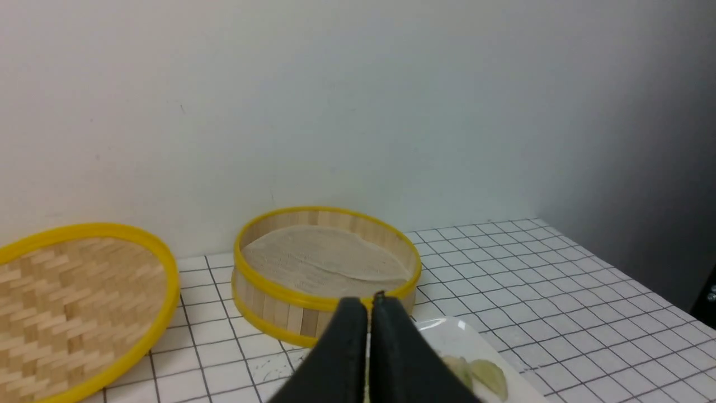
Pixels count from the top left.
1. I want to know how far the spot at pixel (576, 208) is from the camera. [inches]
43.1in
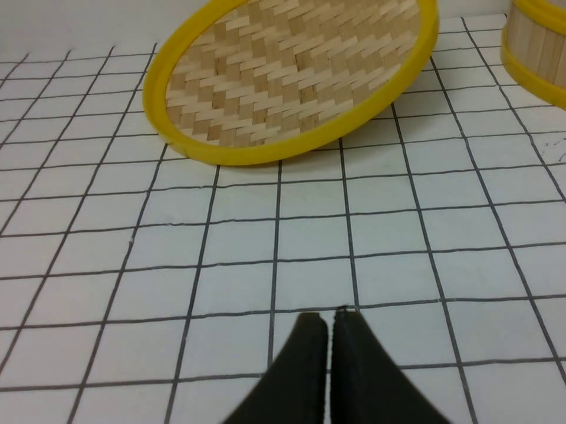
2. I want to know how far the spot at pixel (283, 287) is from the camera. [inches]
12.5in
